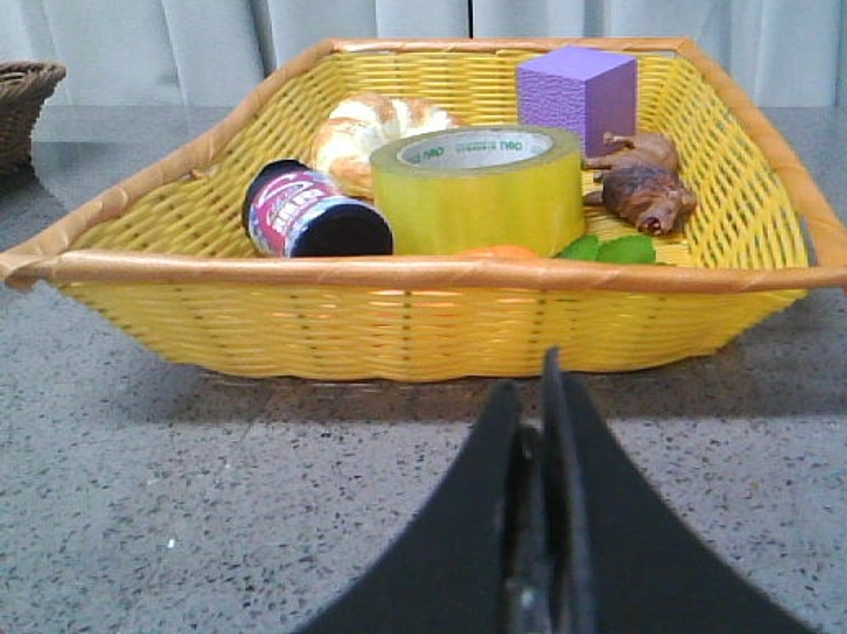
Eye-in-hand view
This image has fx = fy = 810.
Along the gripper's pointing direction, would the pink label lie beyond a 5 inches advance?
yes
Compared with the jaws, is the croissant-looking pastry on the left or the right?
left
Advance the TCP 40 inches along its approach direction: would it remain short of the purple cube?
no
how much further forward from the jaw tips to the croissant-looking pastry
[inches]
15.2 inches
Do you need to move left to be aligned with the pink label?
yes
